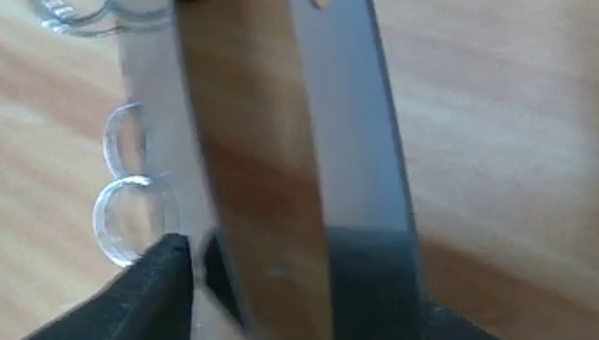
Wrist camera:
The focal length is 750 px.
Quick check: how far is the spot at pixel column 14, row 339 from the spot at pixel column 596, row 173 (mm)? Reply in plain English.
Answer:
Measured in 3D, the distance from the spot at pixel column 14, row 339 to the spot at pixel column 596, row 173 is 178 mm.
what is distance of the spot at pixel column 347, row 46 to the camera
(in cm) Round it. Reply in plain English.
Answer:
The range from the camera to the spot at pixel column 347, row 46 is 10 cm.
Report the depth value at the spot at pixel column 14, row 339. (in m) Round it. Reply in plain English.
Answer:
The z-distance from the camera to the spot at pixel column 14, row 339 is 0.23 m.
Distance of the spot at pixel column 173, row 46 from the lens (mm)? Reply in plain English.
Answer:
The distance between the lens and the spot at pixel column 173, row 46 is 165 mm.
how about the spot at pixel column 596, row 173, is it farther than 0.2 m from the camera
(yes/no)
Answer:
No
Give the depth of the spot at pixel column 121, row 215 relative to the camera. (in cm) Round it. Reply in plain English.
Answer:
The spot at pixel column 121, row 215 appears at a camera distance of 19 cm.
